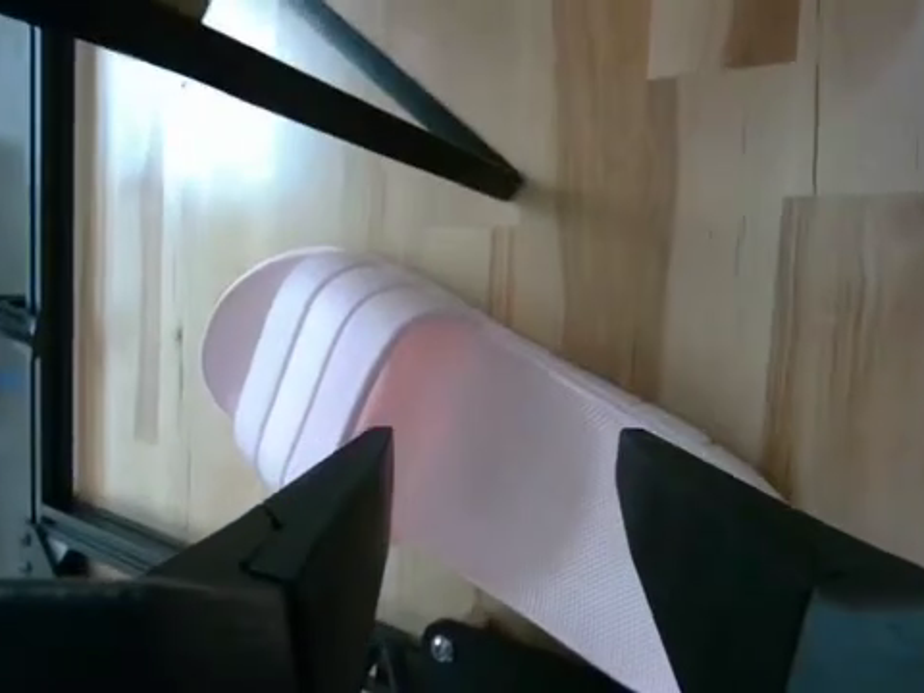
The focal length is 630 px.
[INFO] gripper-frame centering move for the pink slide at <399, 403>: left by 3.0 cm; down by 2.9 cm
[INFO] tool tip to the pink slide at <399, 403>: 9.6 cm
